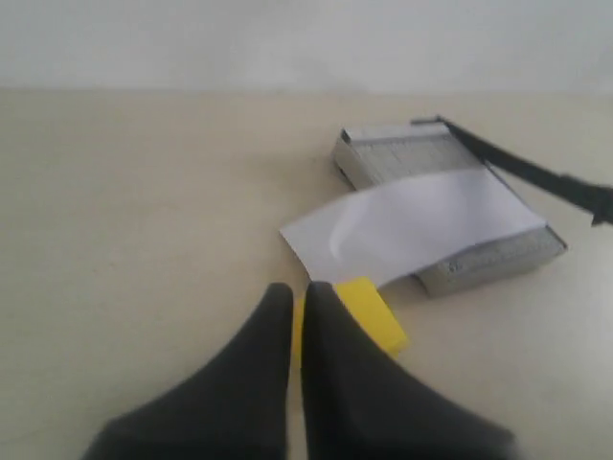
the spot at column 601, row 246 distance from lens = 592 millimetres
depth order the spot at column 246, row 62 vs the cube - farther = the spot at column 246, row 62
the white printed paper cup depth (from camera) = not in the image
